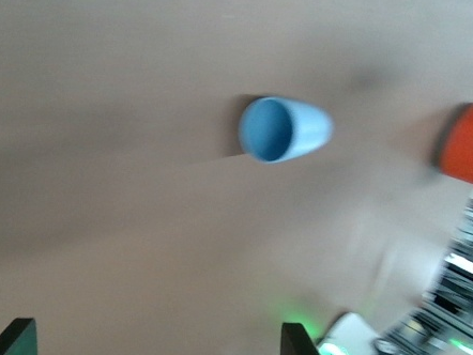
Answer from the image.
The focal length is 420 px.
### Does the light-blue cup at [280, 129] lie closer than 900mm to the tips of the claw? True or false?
true

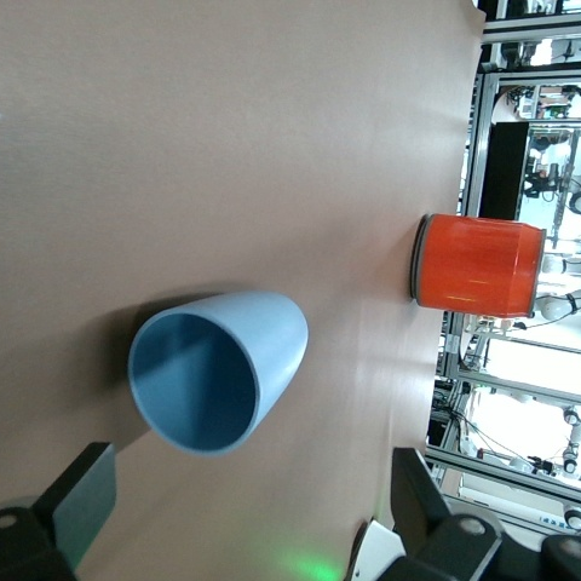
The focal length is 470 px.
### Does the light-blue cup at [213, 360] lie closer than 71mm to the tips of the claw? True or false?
false

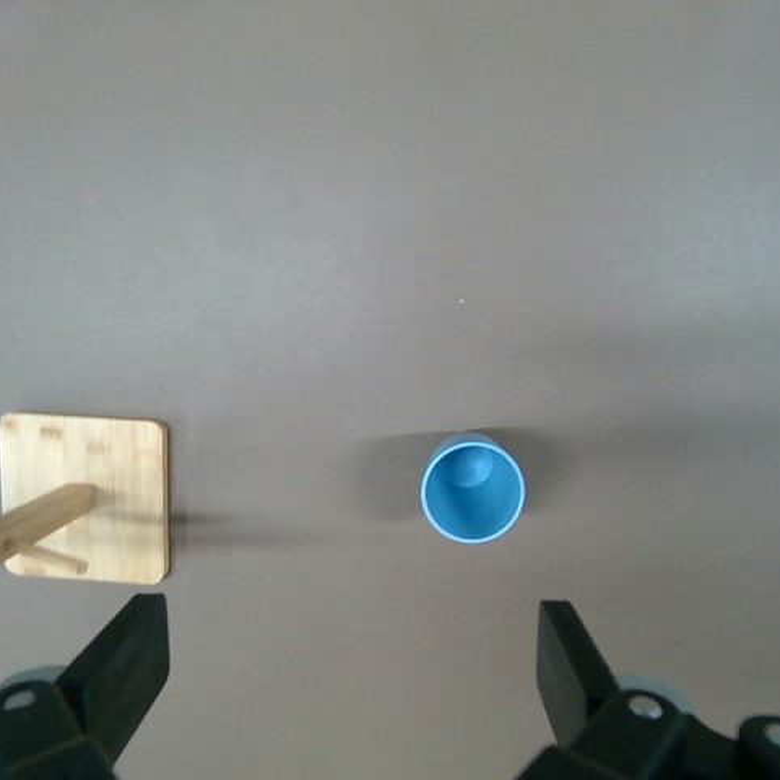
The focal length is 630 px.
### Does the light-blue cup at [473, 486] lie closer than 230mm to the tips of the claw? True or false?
false

